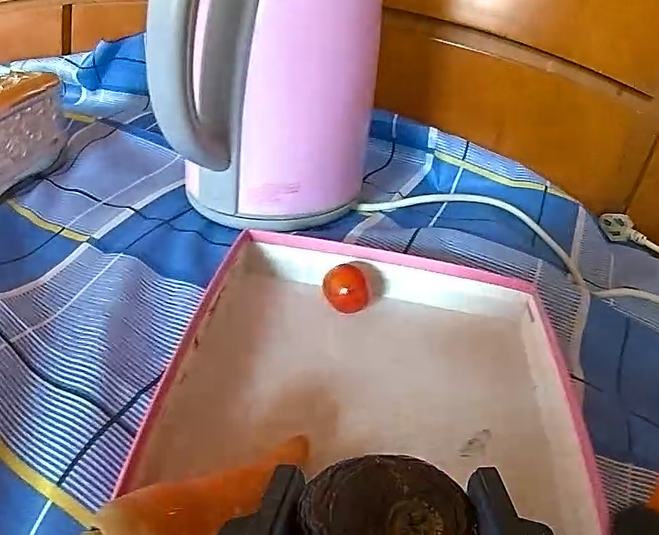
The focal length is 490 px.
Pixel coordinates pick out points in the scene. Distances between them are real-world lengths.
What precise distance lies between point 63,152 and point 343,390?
0.393 metres

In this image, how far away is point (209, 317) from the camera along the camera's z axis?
244 millimetres

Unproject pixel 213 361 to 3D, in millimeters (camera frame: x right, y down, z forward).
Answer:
(-58, 45, 232)

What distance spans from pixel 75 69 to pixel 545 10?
0.591 metres

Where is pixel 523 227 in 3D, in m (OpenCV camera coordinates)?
(0.181, -0.042, 0.434)

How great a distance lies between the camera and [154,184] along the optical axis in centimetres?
40.0

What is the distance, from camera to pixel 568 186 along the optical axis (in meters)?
0.474

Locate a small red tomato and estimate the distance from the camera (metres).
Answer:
[347, 288], 0.275 metres

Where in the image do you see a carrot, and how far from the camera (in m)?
(183, 524), 0.130 m

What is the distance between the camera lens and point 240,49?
0.277 m

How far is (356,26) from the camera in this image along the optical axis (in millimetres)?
299

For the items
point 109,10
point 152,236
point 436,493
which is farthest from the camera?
point 109,10

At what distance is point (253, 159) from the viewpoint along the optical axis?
1.054 ft

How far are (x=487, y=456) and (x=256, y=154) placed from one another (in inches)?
9.20

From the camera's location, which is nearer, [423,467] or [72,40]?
[423,467]

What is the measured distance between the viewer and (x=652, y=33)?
14.30 inches

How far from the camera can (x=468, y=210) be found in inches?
16.62

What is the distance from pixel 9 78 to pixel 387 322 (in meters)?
0.412

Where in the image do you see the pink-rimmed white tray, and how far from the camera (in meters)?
(540, 321), 0.264 meters

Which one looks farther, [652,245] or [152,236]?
[652,245]

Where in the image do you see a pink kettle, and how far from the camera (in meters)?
(278, 59), 0.286 meters
